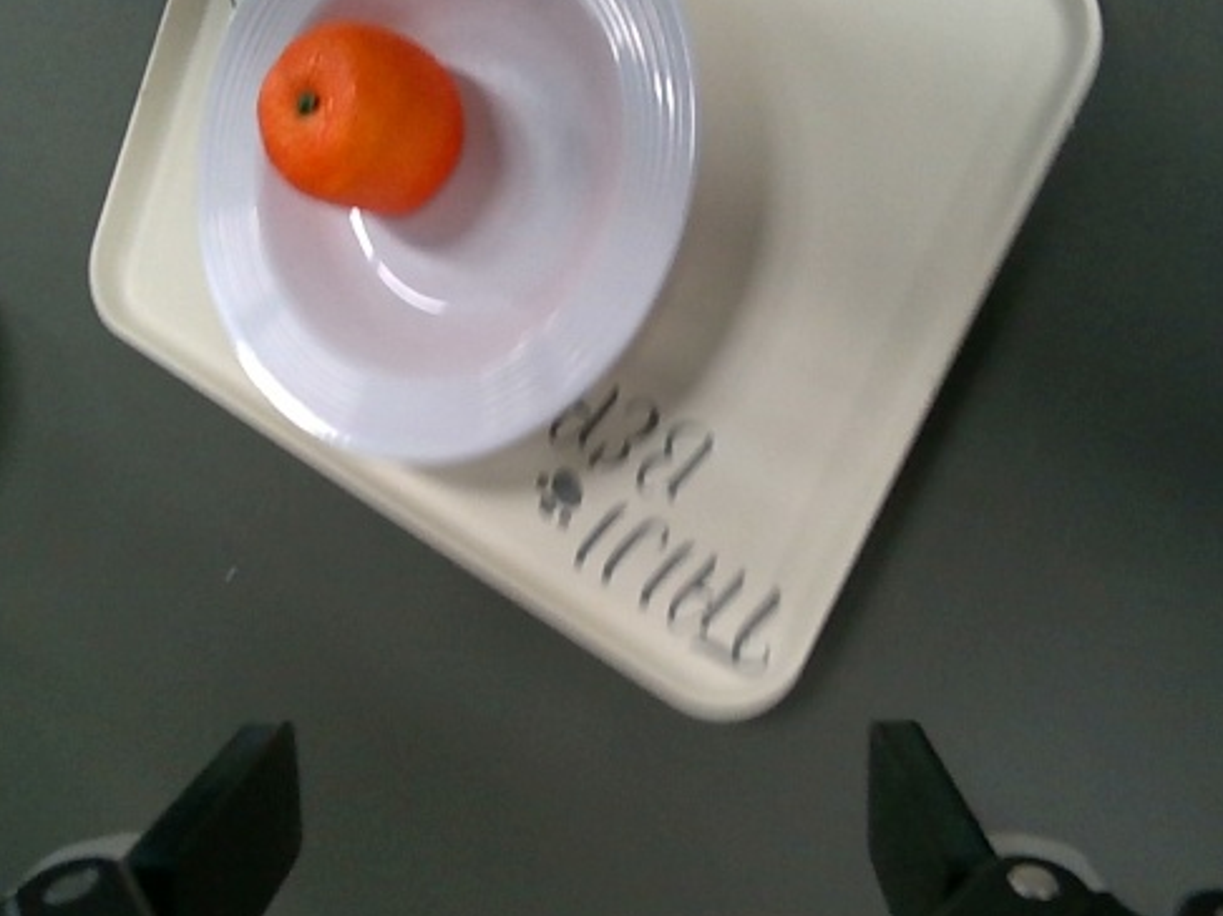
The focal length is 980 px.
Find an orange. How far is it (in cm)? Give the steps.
Position in the image: (361, 117)
Opposite edges: (260, 97), (461, 134)
Apparent size = sqrt((461 - 260)**2 + (134 - 97)**2) = 204 px
Real size ~ 7.1 cm
Distance from the camera = focal length * real size / apparent size = 980 * 7.1 / 204 = 34.1 cm
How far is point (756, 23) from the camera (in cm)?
33.8
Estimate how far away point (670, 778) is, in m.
0.35
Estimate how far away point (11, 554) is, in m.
0.50
